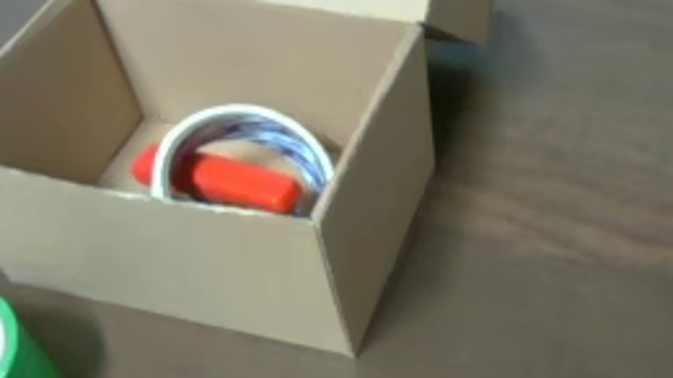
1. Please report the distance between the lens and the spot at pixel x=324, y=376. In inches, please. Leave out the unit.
15.8
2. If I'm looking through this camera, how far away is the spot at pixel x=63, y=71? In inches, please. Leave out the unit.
18.8
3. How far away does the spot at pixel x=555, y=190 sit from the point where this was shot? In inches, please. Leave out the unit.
18.0
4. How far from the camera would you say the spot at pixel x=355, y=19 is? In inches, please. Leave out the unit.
16.8
